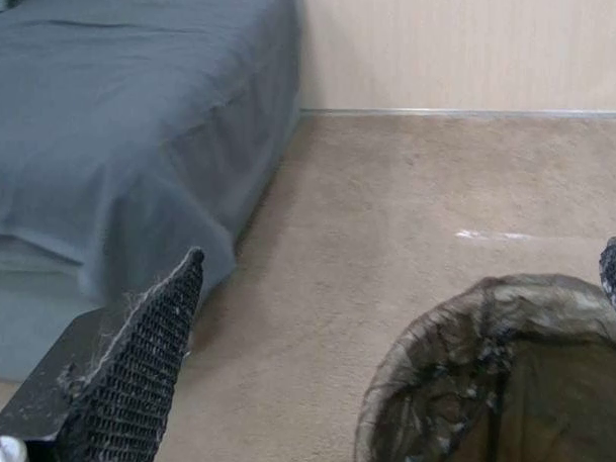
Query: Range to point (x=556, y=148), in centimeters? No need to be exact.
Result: 105
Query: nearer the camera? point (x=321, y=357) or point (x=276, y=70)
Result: point (x=321, y=357)
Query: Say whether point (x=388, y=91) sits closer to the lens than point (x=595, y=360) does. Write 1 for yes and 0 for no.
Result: 0
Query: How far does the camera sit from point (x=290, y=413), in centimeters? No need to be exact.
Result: 67
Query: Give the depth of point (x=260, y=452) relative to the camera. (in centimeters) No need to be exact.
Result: 64
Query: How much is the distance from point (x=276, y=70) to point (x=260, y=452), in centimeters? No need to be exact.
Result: 54
